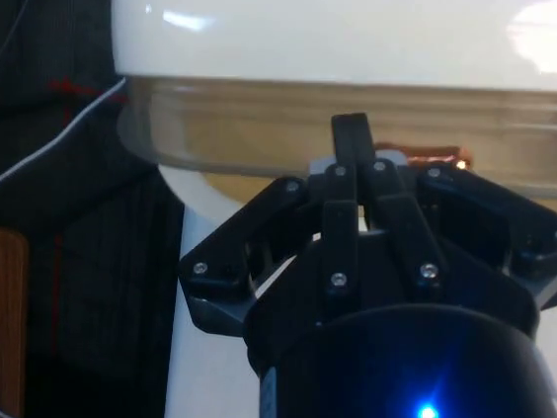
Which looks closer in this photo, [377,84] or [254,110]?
[377,84]

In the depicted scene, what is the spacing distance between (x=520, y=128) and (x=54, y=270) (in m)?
1.502

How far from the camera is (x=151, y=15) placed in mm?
263

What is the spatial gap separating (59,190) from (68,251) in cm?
16.9

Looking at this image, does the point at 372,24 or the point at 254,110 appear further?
the point at 254,110

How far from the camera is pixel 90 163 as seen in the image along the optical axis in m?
1.433

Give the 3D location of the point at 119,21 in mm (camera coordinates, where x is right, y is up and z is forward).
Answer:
(-71, 84, 274)

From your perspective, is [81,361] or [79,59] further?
[81,361]

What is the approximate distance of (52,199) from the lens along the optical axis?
58.70 inches

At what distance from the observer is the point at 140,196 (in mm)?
1434

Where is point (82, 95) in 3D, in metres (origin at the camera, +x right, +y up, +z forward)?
(-0.455, 0.263, 1.410)

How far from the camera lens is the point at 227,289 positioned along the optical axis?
0.533 ft

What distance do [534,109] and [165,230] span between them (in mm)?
1212

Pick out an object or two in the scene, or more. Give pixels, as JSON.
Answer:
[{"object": "handle", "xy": [431, 158]}]

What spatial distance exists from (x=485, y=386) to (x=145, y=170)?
94.9 centimetres

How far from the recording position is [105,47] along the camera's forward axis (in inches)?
53.73

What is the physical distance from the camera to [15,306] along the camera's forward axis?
716 millimetres

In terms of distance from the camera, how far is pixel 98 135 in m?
1.407
